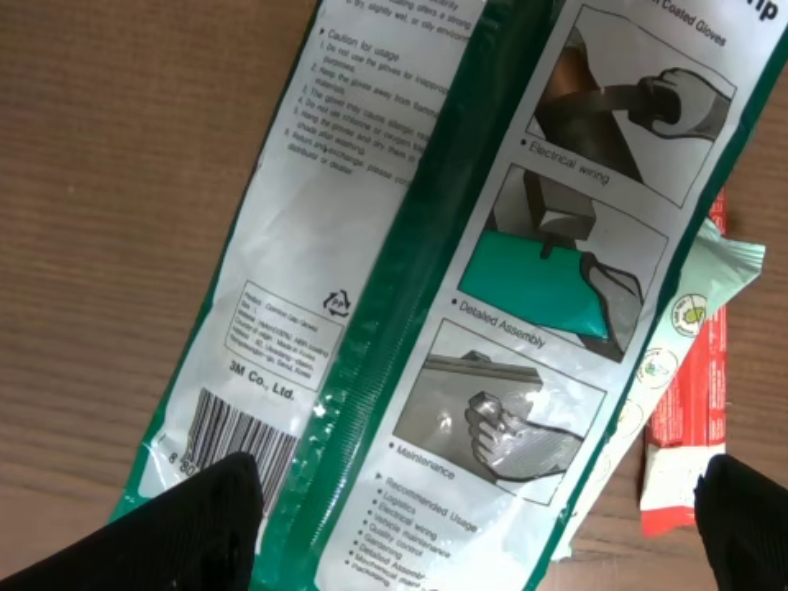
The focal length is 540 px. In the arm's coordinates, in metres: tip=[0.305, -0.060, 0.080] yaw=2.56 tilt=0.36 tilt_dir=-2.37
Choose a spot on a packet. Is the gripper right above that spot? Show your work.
Packet: pixel (363, 335)
Where the gripper would land: (455, 393)
Gap right in the picture: about -0.027 m
Gap up in the picture: about 0.016 m
Picture right, in the arm's axes = (cos(yaw), sin(yaw)) = (cos(2.56), sin(2.56)) = (-0.836, 0.549)
Picture up, in the arm's axes = (-sin(yaw), cos(yaw)) = (-0.549, -0.836)
Move = gap right * picture right + gap up * picture up = -0.027 * (-0.836, 0.549) + 0.016 * (-0.549, -0.836) = (0.014, -0.028) m
Goal = tip + move = (0.305, -0.060) + (0.014, -0.028) = (0.319, -0.088) m
Distance to move = sqrt(0.014^2 + (-0.028)^2) = 0.031 m
Lined up (within 0.02 m)? 0.031 >= 0.02, so no
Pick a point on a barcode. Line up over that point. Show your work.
Barcode: pixel (229, 432)
Where the gripper would land: (455, 393)
Gap right in the picture: about -0.071 m
Gap up in the picture: about -0.016 m
Picture right, in the arm's axes = (cos(yaw), sin(yaw)) = (cos(2.56), sin(2.56)) = (-0.836, 0.549)
Picture up, in the arm's axes = (-sin(yaw), cos(yaw)) = (-0.549, -0.836)
Move = gap right * picture right + gap up * picture up = -0.071 * (-0.836, 0.549) + (-0.016) * (-0.549, -0.836) = (0.068, -0.026) m
Goal = tip + move = (0.305, -0.060) + (0.068, -0.026) = (0.373, -0.086) m
Distance to move = sqrt(0.068^2 + (-0.026)^2) = 0.073 m
Lined up to begin with (within 0.02 m)? 0.073 >= 0.02, so no
